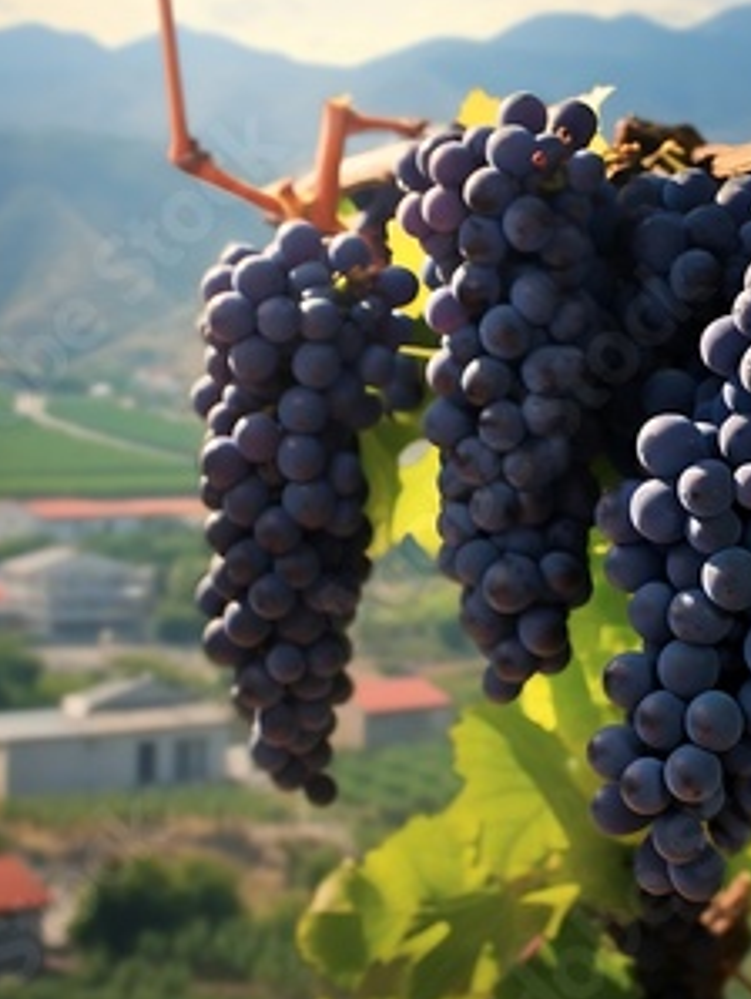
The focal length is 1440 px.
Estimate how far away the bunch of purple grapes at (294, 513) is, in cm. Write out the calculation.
Edges: (316, 227), (275, 785)
Actual span ≈ 28.3 cm
Span in the image = √((316 − 275)² + (785 − 227)²) = 560 px
Distance = focal length × actual span ÷ span in the image = 1440 × 28.3 ÷ 560 = 72.8 cm
